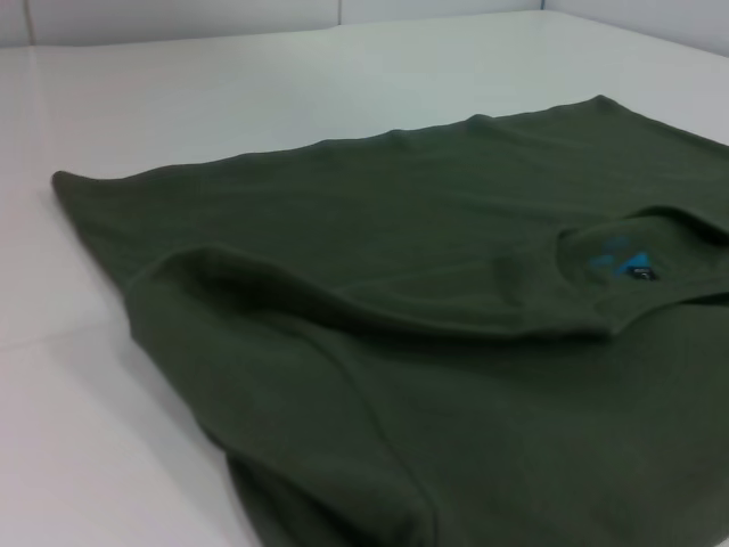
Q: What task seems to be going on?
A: A dark green garment seems to be being folded or spread out on a white surface.
Q: Does the point at (x=82, y=107) appear deeper in the image than the neck label at (x=624, y=261)?
A: Yep.
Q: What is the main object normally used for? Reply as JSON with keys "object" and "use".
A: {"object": "dark green garment", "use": "wearing as clothing"}
Q: Which is farther from the spot the photo was taken from, the point at (x=352, y=266) or the shirt at (x=456, y=341)?
A: The point at (x=352, y=266).
Q: Camera distance of the point at (x=703, y=414), in millimeters? Spell it out.
A: Two hundred ninety-nine millimetres.
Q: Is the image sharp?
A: No, it looks somewhat soft and lacks fine detail.
